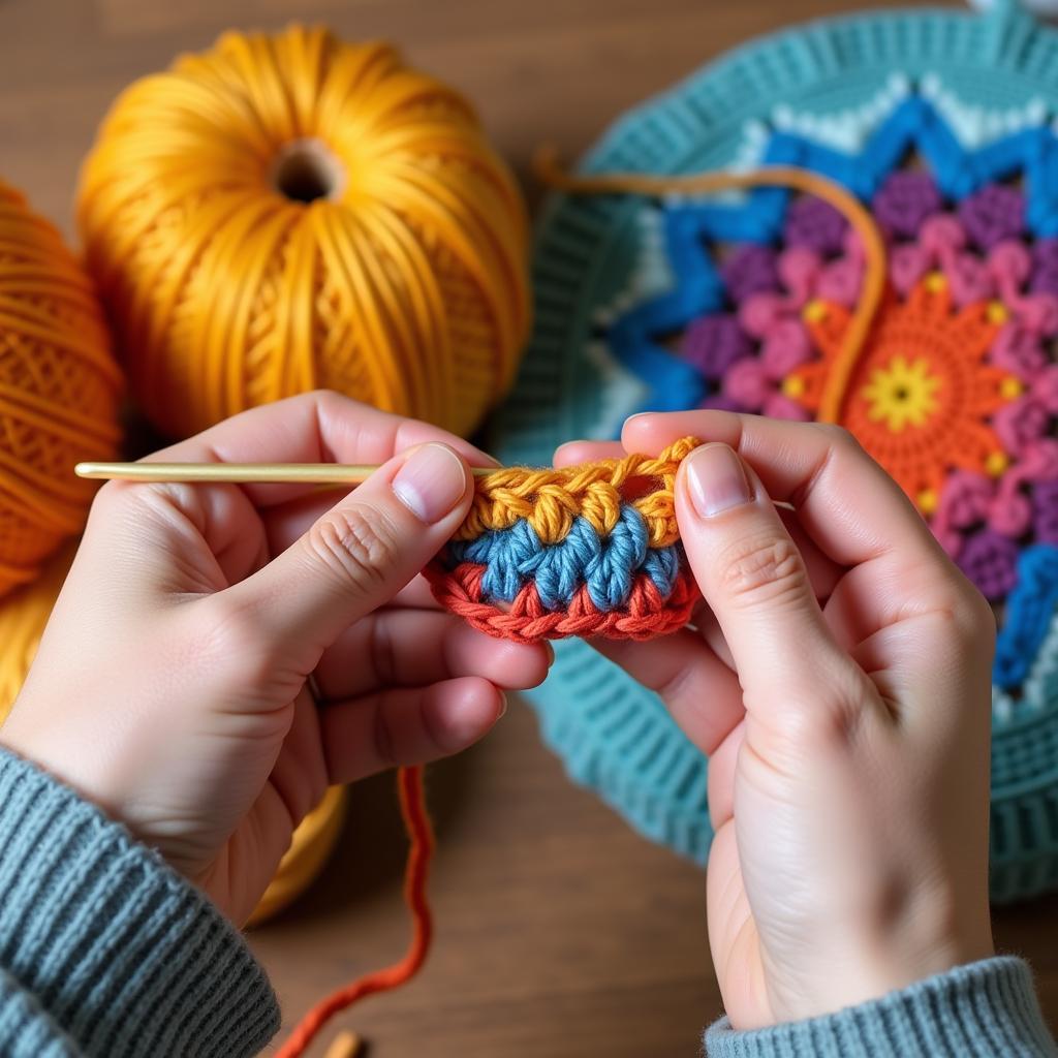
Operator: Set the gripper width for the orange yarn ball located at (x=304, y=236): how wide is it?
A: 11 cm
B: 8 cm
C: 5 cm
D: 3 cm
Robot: A: 11 cm
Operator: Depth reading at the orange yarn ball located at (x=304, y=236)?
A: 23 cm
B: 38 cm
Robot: B: 38 cm
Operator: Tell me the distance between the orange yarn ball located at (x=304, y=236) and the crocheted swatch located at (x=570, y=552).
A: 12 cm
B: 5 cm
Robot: A: 12 cm
